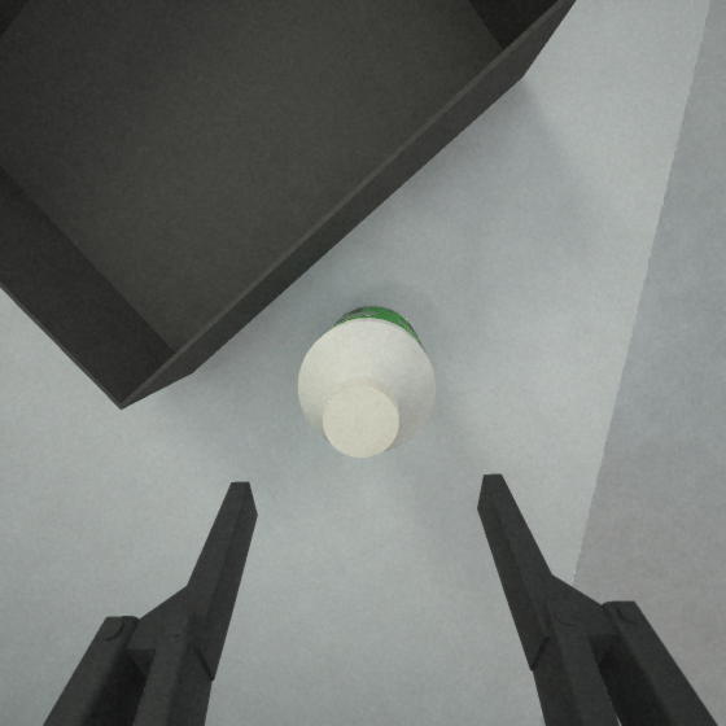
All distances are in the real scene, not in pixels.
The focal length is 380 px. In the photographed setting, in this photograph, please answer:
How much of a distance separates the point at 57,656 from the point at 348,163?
52.4 cm

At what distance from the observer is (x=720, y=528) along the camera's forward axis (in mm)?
1299

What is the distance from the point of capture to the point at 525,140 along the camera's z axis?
0.825 ft

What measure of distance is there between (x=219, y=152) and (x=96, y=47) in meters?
0.100

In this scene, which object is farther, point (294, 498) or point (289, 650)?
point (289, 650)

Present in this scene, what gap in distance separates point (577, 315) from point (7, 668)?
0.620 meters

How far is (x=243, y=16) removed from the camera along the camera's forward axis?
0.795 feet

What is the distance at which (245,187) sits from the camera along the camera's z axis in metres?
0.265

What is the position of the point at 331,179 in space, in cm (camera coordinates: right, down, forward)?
(-2.2, -12.4, 26.1)

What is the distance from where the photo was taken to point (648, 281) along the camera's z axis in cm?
113.5

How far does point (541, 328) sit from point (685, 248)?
1.193 meters

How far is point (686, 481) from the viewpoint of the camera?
1.269 meters

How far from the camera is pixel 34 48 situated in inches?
9.98

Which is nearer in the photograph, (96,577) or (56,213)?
(56,213)

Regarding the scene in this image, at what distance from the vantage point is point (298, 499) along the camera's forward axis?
0.321 meters

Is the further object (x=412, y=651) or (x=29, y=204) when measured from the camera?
(x=412, y=651)

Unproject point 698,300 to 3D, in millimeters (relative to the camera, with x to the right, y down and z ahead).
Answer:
(992, -186, 1139)
